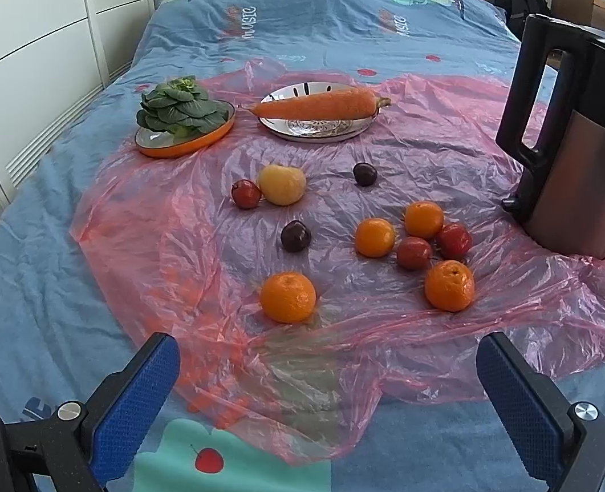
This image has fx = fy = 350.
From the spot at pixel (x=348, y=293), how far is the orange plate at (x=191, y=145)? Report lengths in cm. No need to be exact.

32 cm

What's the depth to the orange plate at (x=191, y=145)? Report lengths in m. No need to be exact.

0.48 m

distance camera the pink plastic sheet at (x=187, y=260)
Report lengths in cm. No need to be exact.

32 cm

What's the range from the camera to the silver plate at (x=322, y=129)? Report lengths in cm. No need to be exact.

50 cm

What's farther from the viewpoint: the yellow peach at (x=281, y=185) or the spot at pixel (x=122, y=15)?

the spot at pixel (x=122, y=15)

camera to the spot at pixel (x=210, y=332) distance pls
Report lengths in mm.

272 mm

